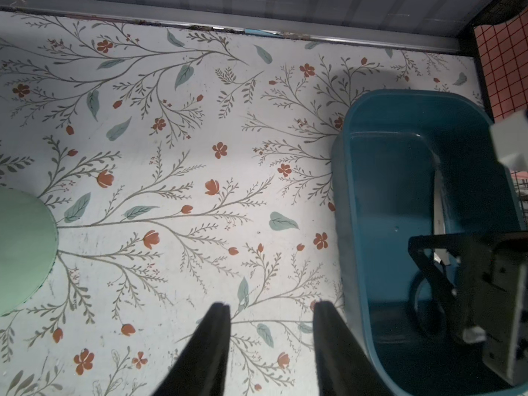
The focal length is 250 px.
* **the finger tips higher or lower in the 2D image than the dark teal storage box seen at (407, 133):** Lower.
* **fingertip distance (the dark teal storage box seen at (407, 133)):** 28 cm.
